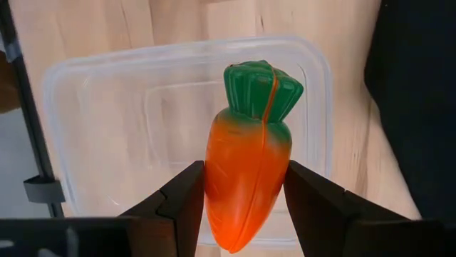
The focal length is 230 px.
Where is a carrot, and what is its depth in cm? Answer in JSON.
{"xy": [249, 143], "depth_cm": 8.5}
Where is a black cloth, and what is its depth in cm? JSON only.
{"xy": [410, 65], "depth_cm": 16.7}
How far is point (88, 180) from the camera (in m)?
0.256
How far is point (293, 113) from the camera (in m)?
0.198
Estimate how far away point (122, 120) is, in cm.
23.0
